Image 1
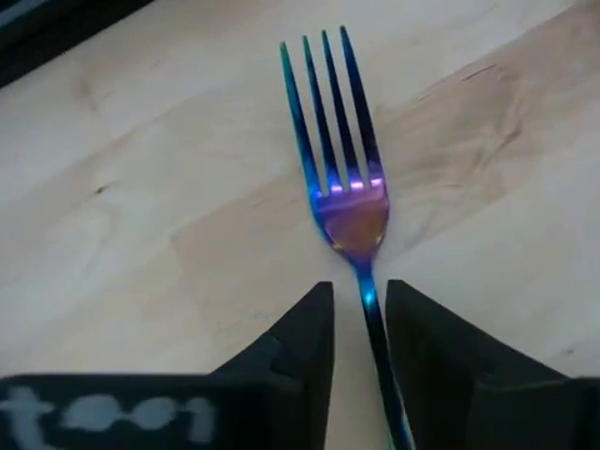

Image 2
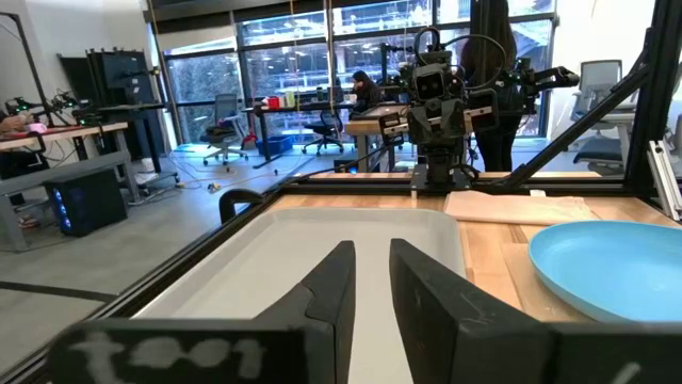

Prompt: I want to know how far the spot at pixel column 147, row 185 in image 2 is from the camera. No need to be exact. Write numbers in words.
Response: four thousand seventeen millimetres

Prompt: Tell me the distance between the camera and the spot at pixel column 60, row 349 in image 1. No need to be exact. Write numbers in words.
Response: one hundred thirty-six millimetres

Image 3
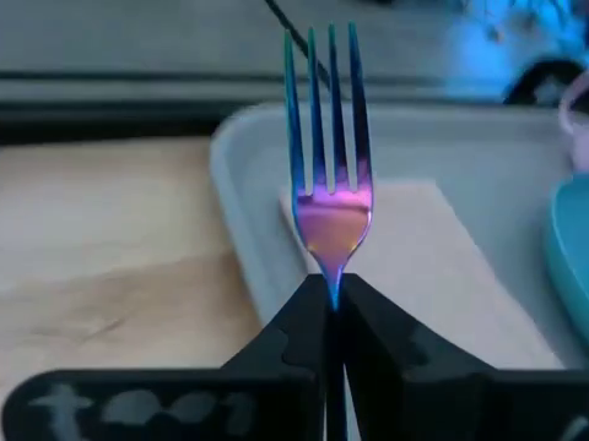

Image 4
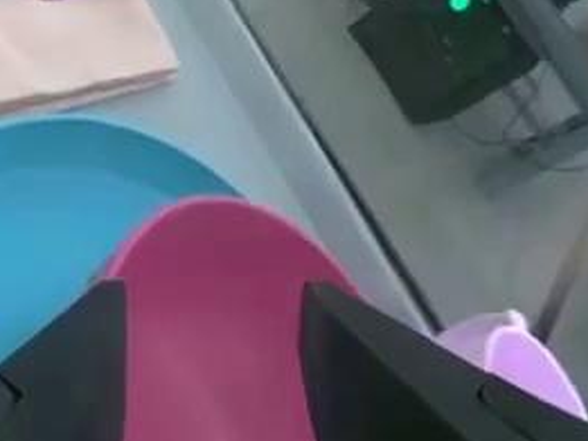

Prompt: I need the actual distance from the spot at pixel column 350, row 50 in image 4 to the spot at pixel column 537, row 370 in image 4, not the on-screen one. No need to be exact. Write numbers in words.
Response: two thousand six hundred three millimetres

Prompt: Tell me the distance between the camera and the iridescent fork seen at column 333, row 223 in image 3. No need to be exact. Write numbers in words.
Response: one hundred four millimetres

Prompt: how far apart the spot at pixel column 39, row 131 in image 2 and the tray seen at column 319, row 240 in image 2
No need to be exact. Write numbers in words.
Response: three thousand two hundred fifty-three millimetres

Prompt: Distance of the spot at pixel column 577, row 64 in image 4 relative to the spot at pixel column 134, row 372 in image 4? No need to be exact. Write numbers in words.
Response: two thousand eight hundred ninety-three millimetres

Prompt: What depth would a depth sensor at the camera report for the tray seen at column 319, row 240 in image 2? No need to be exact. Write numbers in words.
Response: five hundred sixty-six millimetres

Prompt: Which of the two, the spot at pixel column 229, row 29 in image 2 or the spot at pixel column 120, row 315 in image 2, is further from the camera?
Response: the spot at pixel column 229, row 29 in image 2

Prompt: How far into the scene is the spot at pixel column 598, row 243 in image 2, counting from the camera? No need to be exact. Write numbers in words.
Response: four hundred eighty-three millimetres

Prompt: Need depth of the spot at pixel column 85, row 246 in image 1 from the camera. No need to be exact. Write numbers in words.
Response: one hundred forty-five millimetres

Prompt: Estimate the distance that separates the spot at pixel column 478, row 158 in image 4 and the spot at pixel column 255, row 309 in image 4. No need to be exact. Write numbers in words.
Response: three thousand one hundred ten millimetres

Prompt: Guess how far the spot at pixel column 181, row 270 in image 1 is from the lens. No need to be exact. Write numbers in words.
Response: one hundred thirty-five millimetres

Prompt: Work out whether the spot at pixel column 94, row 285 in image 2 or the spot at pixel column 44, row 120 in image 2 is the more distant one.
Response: the spot at pixel column 44, row 120 in image 2

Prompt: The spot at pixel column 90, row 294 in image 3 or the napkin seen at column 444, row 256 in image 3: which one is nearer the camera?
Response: the spot at pixel column 90, row 294 in image 3

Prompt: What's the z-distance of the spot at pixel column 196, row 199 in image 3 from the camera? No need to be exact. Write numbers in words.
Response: two hundred forty millimetres

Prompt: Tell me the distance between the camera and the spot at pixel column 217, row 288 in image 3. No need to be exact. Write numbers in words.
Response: two hundred four millimetres

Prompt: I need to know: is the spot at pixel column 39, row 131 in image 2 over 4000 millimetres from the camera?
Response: no

